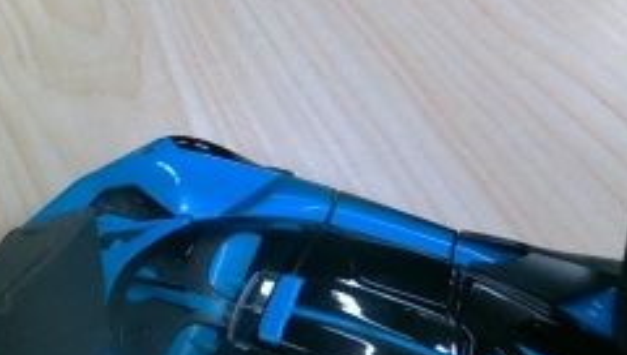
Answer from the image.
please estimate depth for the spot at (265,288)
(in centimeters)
about 9.4 centimeters
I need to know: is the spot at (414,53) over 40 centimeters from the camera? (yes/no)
no
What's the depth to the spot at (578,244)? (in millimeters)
about 133 millimeters
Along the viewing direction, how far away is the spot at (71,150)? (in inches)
about 5.9 inches
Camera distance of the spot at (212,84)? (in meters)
about 0.162 meters
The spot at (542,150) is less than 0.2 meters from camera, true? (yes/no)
yes
